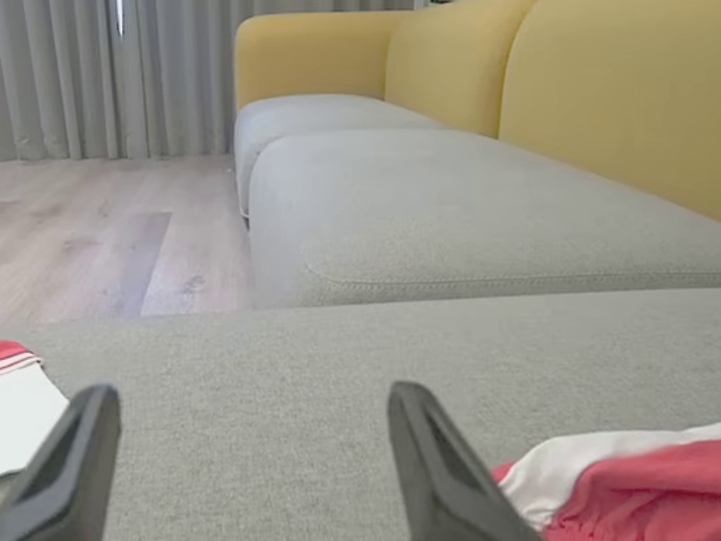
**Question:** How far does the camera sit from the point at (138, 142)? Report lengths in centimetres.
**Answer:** 361.7 cm

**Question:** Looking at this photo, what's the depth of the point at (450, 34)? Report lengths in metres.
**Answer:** 2.119 m

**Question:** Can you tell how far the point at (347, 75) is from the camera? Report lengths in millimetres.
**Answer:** 2874 mm

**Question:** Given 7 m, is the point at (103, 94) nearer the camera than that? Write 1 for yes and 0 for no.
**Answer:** 1

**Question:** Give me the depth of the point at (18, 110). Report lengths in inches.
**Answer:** 136.2 in

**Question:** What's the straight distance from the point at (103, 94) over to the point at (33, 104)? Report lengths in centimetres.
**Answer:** 36.9 cm

